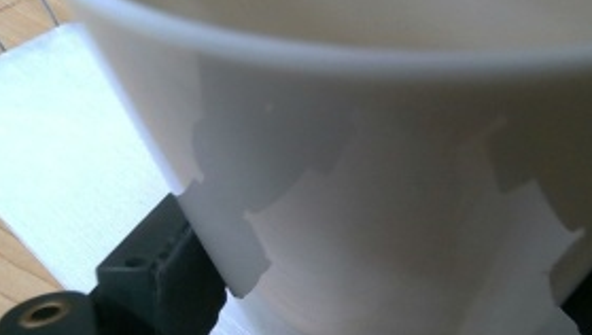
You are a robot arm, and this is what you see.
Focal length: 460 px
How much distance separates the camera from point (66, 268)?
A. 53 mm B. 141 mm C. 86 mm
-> B
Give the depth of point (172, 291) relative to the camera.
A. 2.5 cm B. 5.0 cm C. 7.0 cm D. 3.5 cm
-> C
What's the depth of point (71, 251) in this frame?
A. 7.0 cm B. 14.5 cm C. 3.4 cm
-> B
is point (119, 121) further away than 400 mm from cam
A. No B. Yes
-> A
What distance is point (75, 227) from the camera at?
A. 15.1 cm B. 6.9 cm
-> A
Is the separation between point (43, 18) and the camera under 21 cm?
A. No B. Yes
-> A
